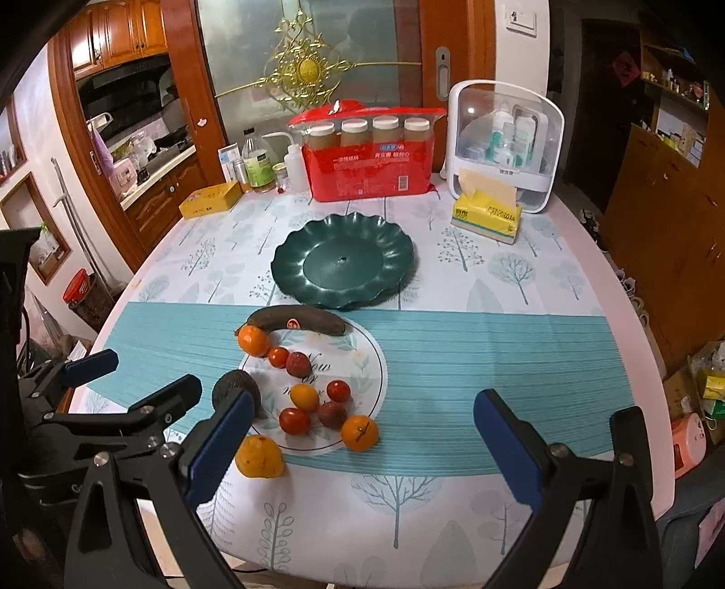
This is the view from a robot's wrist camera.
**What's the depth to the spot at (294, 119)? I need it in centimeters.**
Somewhere near 47.1 centimeters.

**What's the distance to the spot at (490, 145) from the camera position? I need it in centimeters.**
It's 51.9 centimeters away.

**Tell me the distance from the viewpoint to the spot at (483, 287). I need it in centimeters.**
About 41.8 centimeters from the camera.

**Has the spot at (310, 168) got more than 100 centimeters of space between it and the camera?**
No

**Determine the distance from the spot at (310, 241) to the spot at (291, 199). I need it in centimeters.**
23.2 centimeters

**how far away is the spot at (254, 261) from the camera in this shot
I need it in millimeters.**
Estimated at 506 millimeters.

